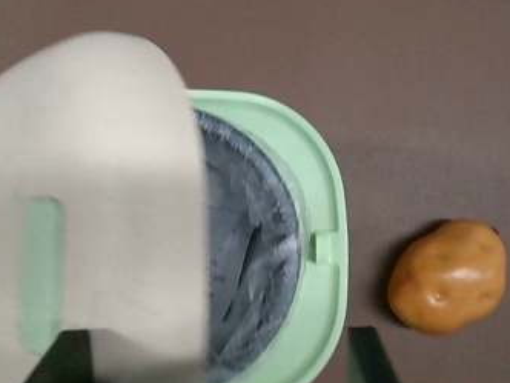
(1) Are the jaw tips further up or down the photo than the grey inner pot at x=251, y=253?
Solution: down
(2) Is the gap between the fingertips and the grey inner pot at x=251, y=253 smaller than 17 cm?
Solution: yes
